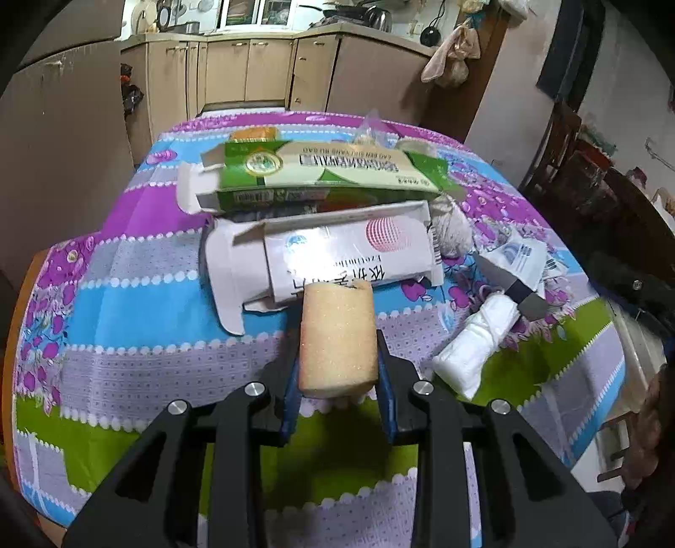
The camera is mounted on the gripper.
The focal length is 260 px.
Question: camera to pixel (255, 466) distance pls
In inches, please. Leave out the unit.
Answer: 2.0

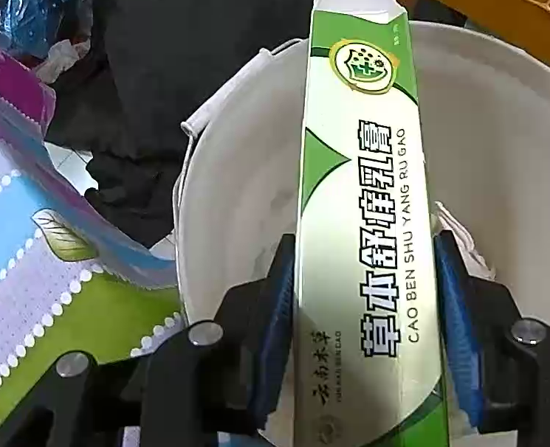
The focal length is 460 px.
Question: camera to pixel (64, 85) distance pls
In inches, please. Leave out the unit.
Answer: 34.3

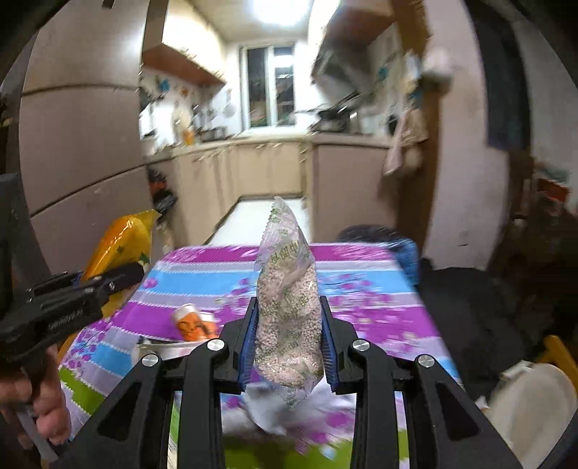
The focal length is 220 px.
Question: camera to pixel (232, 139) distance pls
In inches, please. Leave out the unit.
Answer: 94.5

